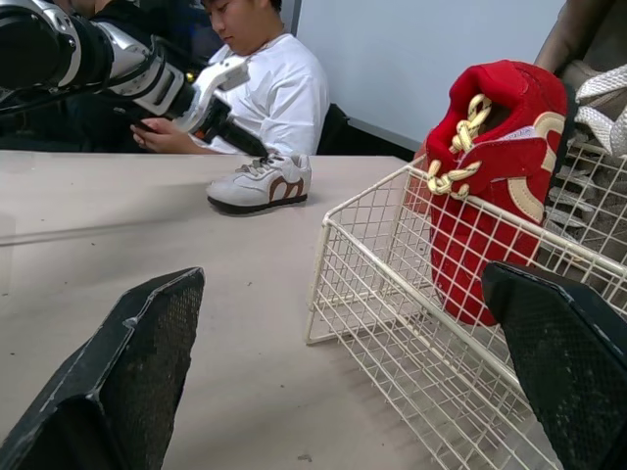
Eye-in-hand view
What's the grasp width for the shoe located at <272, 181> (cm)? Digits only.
6.4
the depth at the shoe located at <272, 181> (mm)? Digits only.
489
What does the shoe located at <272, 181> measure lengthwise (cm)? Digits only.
14.2
